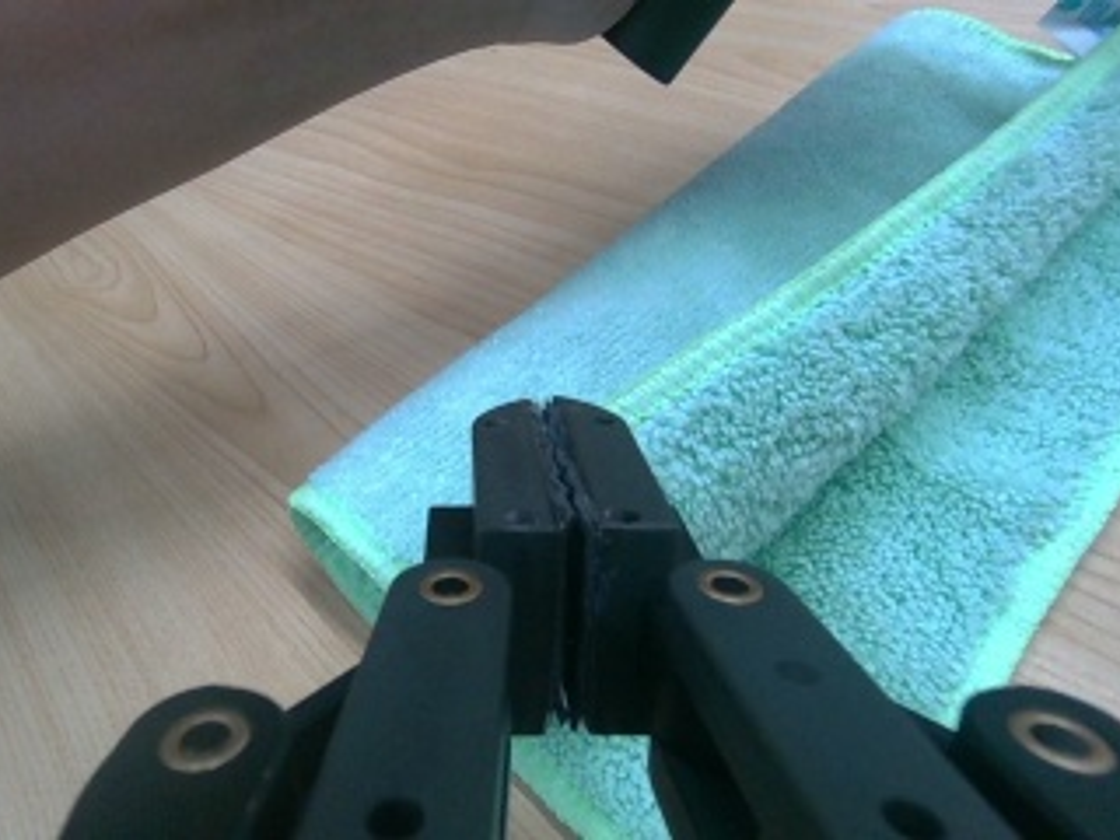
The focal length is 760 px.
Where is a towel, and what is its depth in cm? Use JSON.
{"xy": [894, 330], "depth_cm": 14.4}
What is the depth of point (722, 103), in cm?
27.7
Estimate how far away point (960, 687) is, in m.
0.12
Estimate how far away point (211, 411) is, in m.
0.22
